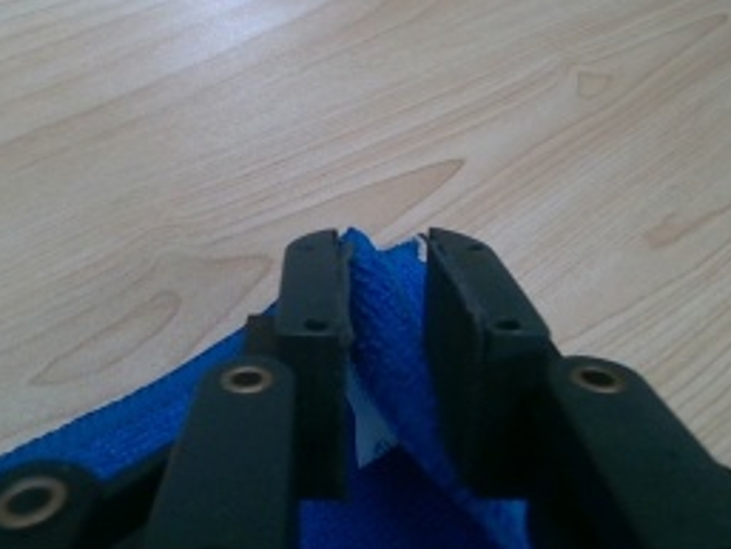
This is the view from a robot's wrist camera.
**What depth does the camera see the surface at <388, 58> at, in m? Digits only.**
0.209

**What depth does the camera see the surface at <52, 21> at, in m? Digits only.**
0.178

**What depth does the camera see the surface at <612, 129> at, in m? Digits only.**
0.221

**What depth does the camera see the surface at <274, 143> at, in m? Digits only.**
0.177

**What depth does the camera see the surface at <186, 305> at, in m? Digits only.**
0.146

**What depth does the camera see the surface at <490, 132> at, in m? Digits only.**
0.204

